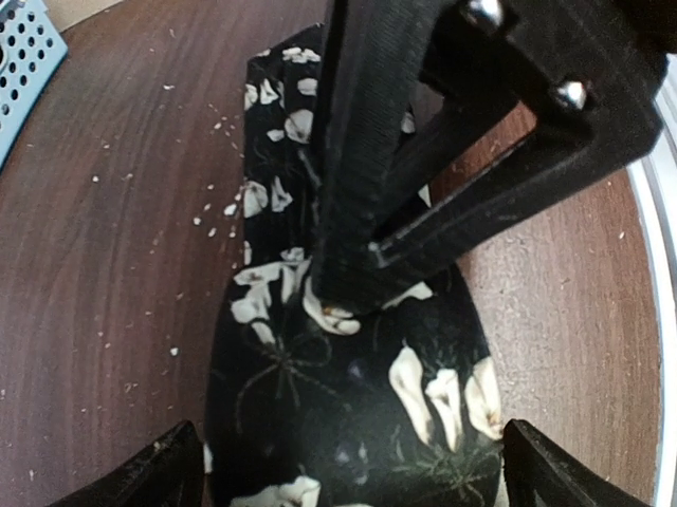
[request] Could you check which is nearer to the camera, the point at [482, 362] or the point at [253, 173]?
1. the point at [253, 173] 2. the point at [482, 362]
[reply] 2
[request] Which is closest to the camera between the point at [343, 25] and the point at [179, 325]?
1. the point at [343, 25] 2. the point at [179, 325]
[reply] 1
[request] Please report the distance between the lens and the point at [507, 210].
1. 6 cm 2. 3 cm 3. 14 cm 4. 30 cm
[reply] 1
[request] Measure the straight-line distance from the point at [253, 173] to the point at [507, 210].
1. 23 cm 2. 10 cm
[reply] 2
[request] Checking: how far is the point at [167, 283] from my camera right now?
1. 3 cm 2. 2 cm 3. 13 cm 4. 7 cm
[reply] 3
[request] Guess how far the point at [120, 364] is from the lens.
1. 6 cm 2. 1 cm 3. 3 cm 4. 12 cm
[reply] 4
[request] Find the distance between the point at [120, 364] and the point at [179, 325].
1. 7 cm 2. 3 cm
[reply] 2
